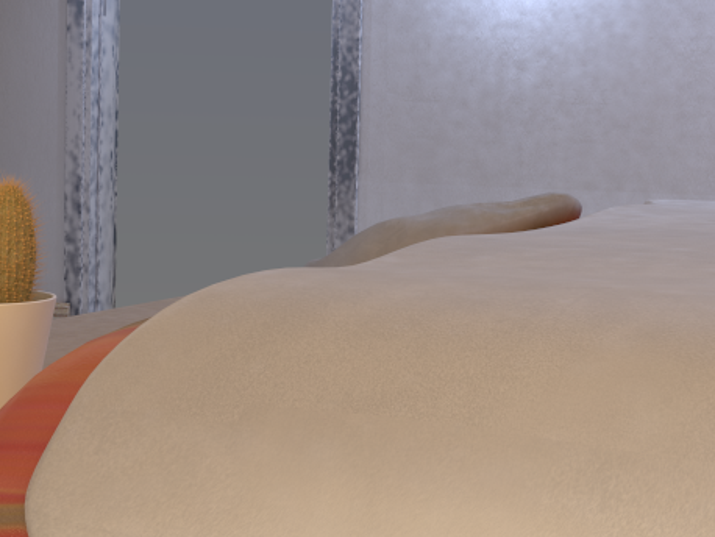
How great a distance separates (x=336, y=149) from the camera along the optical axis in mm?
4121

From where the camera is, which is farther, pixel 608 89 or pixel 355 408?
pixel 608 89

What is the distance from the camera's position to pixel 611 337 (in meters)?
0.81

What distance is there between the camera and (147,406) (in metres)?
0.84

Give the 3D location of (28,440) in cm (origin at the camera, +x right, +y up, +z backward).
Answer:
(-20, -11, -86)

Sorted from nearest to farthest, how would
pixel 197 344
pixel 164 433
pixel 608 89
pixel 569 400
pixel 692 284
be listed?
pixel 569 400 → pixel 164 433 → pixel 197 344 → pixel 692 284 → pixel 608 89

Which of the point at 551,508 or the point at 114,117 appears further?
the point at 114,117

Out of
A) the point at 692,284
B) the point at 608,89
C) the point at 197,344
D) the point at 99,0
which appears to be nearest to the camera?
the point at 197,344

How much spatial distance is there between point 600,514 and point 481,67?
130 inches

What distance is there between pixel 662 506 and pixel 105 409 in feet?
1.11

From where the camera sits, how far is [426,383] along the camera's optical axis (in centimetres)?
80

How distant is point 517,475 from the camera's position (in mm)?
735

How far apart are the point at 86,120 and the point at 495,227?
2809mm

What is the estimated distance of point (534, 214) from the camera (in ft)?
6.23

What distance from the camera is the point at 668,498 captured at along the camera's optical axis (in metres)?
0.70

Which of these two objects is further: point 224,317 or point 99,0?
point 99,0

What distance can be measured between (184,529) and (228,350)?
0.13 metres

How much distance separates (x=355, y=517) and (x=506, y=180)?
3218mm

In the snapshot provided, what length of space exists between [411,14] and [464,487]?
11.1 feet

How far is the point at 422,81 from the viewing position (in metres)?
4.00

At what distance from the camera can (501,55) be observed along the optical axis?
390cm

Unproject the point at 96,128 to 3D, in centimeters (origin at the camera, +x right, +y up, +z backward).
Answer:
(-84, 45, -449)

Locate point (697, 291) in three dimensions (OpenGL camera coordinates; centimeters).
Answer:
(23, -2, -92)
